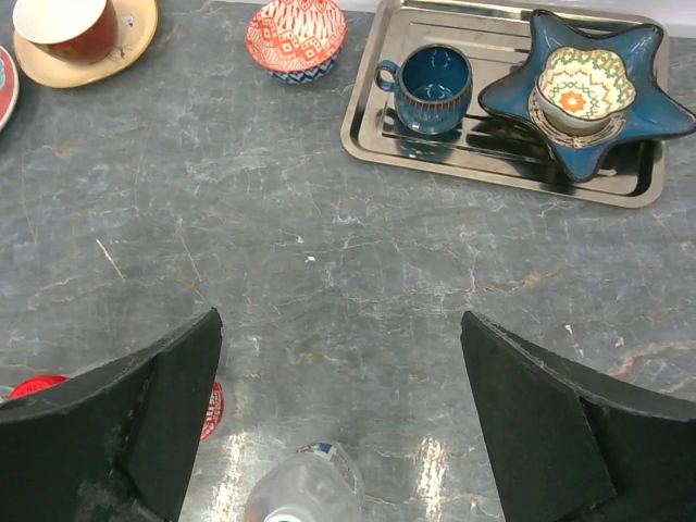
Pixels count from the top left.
| distance the surface at (244, 175) to the surface at (492, 504) | 16.5 in. |
| camera depth of the surface at (545, 54) | 18.3 in. |
| the surface at (601, 147) depth estimate | 16.9 in. |
